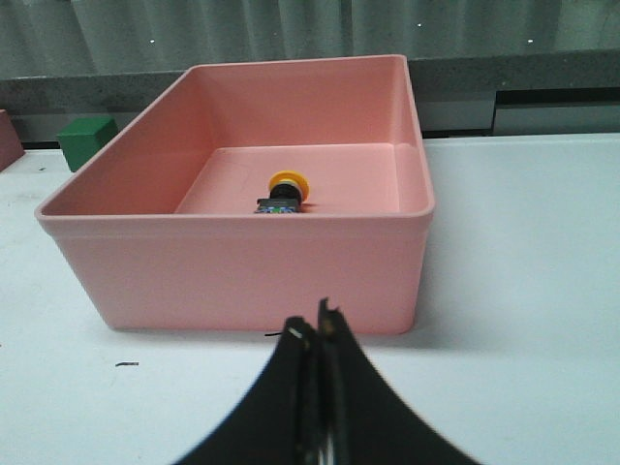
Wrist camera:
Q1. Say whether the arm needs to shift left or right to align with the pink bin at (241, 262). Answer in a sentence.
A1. Compared with the jaws, the pink bin at (241, 262) is off to the left.

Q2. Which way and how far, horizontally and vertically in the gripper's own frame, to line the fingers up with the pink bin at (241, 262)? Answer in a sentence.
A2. The sideways and vertical offset from the gripper's axis to the pink bin at (241, 262) is 0.044 metres to the left and 0.055 metres down.

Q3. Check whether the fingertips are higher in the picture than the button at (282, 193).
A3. No.

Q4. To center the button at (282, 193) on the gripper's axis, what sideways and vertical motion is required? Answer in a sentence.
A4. In the gripper's own frame, pointing the fingers straight at the button at (282, 193) calls for a shift of 0.027 metres to the left and 0.055 metres down.

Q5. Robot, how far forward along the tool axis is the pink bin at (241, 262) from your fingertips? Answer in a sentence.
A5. Moving straight along its axis, the tool tip reaches the level of the pink bin at (241, 262) after 0.166 metres.

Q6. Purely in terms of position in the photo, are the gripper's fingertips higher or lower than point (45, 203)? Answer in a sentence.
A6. In the photo, the gripper's fingertips appear lower than point (45, 203).

